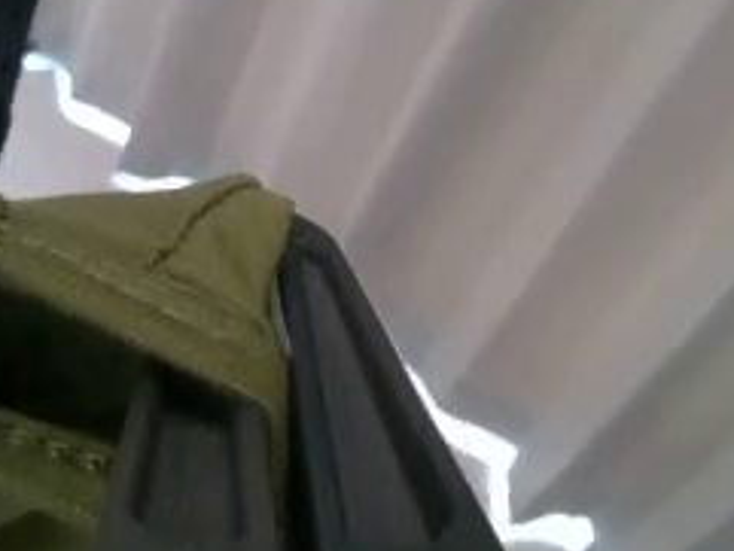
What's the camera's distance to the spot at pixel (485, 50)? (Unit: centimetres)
About 126.7 centimetres
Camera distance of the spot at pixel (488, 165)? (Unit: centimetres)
About 134.4 centimetres
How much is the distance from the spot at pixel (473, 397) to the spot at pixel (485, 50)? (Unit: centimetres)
About 51.0 centimetres
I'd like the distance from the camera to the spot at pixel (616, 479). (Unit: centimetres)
About 138.7 centimetres
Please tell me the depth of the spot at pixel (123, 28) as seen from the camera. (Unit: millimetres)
About 1595 millimetres
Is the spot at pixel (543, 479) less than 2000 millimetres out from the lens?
Yes
